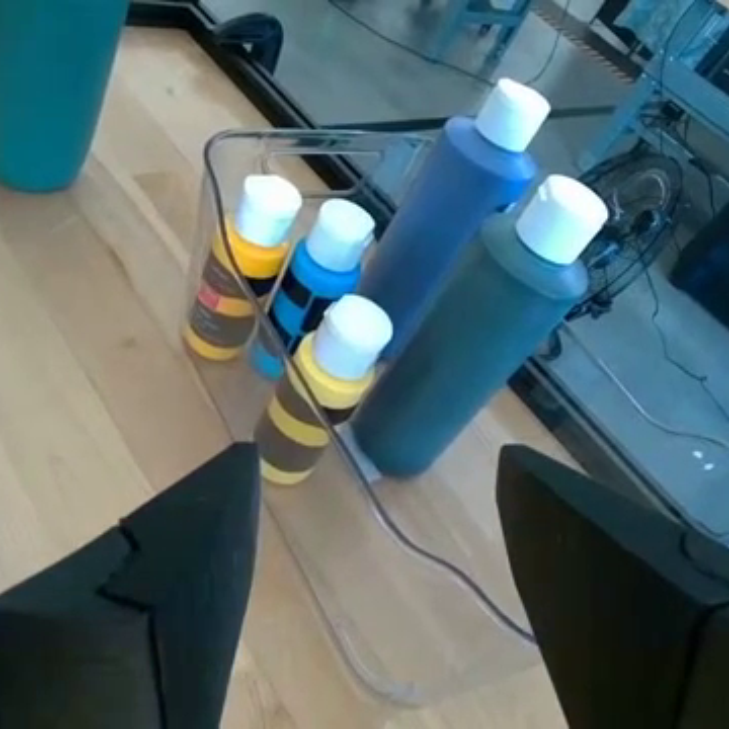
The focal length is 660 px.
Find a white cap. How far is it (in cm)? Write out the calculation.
Pixel: (515, 110)
Opposite edges: (494, 142), (529, 87)
Span in pixels = sqrt((529 - 494)^2 + (142 - 87)^2) = 65 px
Real span: about 2.8 cm
Distance = focal length * real span / span in pixels = 660 * 2.8 / 65 = 28.4 cm
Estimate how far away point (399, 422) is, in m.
0.319
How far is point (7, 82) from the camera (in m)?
0.328
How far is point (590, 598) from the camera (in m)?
0.077
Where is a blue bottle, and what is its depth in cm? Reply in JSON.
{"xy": [320, 276], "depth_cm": 30.5}
